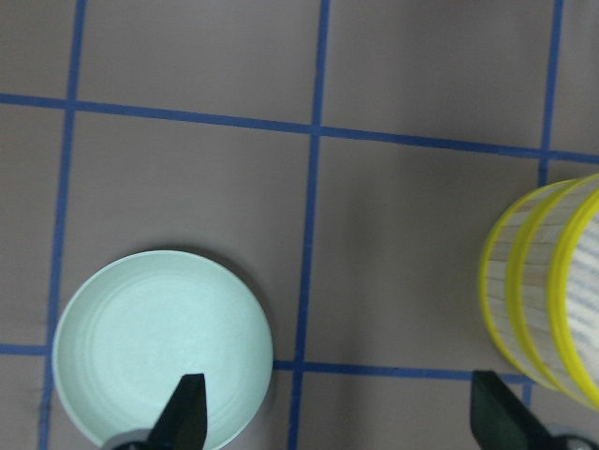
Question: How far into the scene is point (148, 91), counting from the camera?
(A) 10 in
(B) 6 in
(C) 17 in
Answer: C

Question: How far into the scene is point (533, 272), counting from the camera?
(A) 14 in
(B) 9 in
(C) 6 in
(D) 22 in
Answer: A

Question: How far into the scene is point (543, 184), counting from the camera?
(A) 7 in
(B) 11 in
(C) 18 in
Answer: C

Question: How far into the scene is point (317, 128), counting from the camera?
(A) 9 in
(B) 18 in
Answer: B

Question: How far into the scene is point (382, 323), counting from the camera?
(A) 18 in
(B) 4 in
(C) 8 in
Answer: A

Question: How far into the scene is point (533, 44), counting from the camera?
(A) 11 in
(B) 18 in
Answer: B

